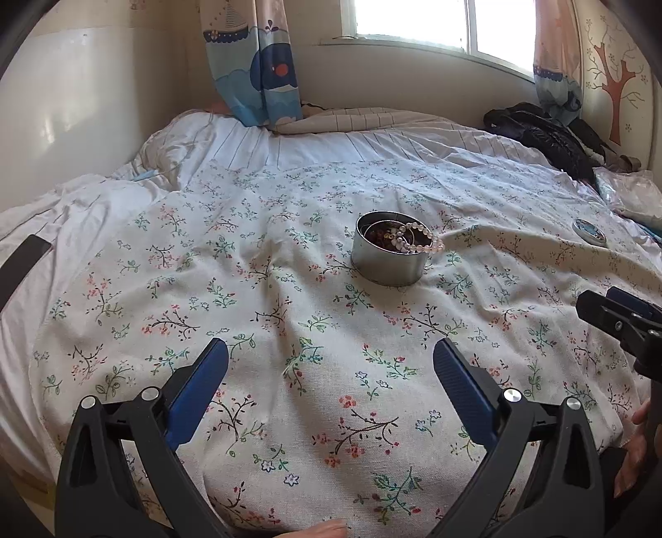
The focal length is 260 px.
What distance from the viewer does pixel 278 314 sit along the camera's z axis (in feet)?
0.867

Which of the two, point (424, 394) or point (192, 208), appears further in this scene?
point (192, 208)

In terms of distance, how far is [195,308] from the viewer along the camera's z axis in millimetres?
250

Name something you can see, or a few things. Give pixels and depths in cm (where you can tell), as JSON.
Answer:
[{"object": "round silver tin", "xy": [389, 265], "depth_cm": 28.3}, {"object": "pale pink bead bracelet", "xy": [420, 244]}, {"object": "black jacket", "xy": [546, 137]}]

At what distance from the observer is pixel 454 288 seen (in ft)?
0.920

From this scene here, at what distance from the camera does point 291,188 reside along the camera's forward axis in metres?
0.505

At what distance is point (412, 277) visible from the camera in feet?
0.974

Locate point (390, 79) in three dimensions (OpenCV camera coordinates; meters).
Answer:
(0.281, -0.864, 0.897)

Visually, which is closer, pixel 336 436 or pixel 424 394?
pixel 336 436

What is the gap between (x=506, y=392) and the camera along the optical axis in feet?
0.204

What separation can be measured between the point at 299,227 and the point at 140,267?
0.798 feet

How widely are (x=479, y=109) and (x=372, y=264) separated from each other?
1.257 m

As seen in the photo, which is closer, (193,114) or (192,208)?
(192,208)

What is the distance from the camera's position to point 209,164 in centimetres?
58.4

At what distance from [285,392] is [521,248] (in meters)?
0.375

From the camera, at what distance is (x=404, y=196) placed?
43.2cm

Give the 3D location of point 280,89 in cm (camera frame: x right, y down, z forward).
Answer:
(-19.1, -70.9, 81.0)

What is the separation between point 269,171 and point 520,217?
22.86 inches
